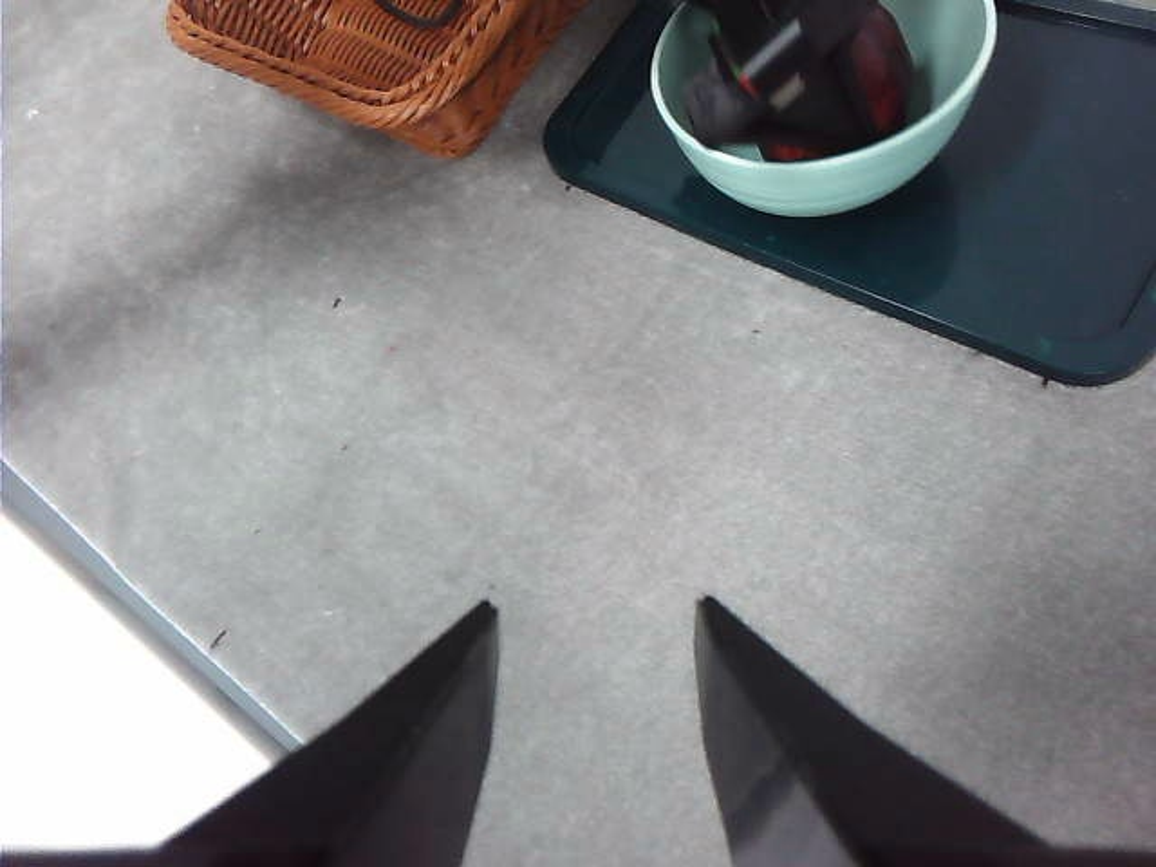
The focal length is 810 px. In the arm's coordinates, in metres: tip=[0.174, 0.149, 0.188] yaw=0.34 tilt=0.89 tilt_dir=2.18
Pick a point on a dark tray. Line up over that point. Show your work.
Dark tray: at (1014, 251)
Going straight down, the gripper lands at: (749, 750)
Gap right in the image ~ 0.112 m
Gap up in the image ~ 0.170 m
Image right, in the arm's axes = (cos(yaw), sin(yaw)) = (cos(0.34), sin(0.34)) = (0.943, 0.333)
Image up, in the arm's axes = (-sin(yaw), cos(yaw)) = (-0.333, 0.943)
Move = gap right * image right + gap up * image up = 0.112 * (0.943, 0.333) + 0.170 * (-0.333, 0.943) = (0.049, 0.198) m
Goal = tip + move = (0.174, 0.149) + (0.049, 0.198) = (0.223, 0.347) m
Length of the move = sqrt(0.049**2 + 0.198**2) = 0.204 m
Lined up already (within 0.02 m)? 0.204 >= 0.02, so no
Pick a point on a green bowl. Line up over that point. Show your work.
Green bowl: at (949, 35)
Going straight down, the gripper lands at: (749, 750)
Gap right in the image ~ 0.099 m
Gap up in the image ~ 0.238 m
Image right, in the arm's axes = (cos(yaw), sin(yaw)) = (cos(0.34), sin(0.34)) = (0.943, 0.333)
Image up, in the arm's axes = (-sin(yaw), cos(yaw)) = (-0.333, 0.943)
Move = gap right * image right + gap up * image up = 0.099 * (0.943, 0.333) + 0.238 * (-0.333, 0.943) = (0.014, 0.257) m
Goal = tip + move = (0.174, 0.149) + (0.014, 0.257) = (0.188, 0.406) m
Length of the move = sqrt(0.014**2 + 0.257**2) = 0.257 m
Lined up already (within 0.02 m)? 0.257 >= 0.02, so no
